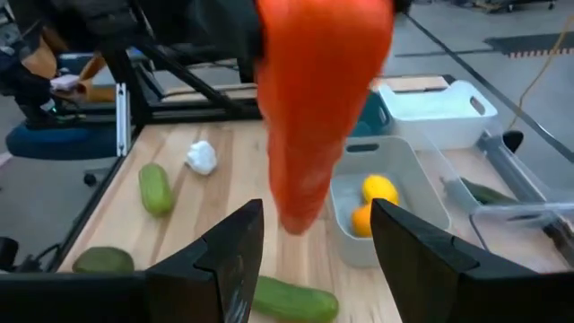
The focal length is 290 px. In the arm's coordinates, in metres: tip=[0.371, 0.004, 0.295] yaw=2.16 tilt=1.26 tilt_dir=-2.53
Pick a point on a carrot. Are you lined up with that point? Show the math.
Carrot: at (320, 99)
Spot straight below the gripper: (318, 211)
Offset right in the image ≈ 0.001 m
Offset up in the image ≈ 0.001 m
Image right, in the arm's axes = (cos(yaw), sin(yaw)) = (cos(2.16), sin(2.16)) = (-0.556, 0.831)
Image up, in the arm's axes = (-sin(yaw), cos(yaw)) = (-0.831, -0.556)
Move = offset right · image right + offset up · image up = 0.001 · (-0.556, 0.831) + 0.001 · (-0.831, -0.556) = (-0.001, 0.000) m
Target = tip + move = (0.371, 0.004) + (-0.001, 0.000) = (0.370, 0.004) m
Length of the move = √((-0.001)² + 0.000²) = 0.001 m
Lined up (within 0.02 m)? 0.001 < 0.02, so yes
